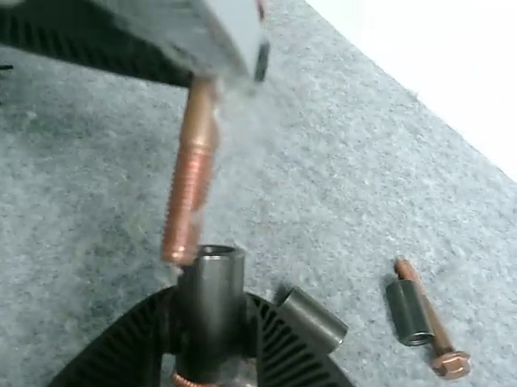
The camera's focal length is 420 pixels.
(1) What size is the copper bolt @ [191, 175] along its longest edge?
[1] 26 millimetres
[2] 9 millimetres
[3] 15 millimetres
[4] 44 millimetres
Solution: 4
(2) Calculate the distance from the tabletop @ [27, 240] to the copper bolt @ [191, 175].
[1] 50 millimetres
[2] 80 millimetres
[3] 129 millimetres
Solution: 3
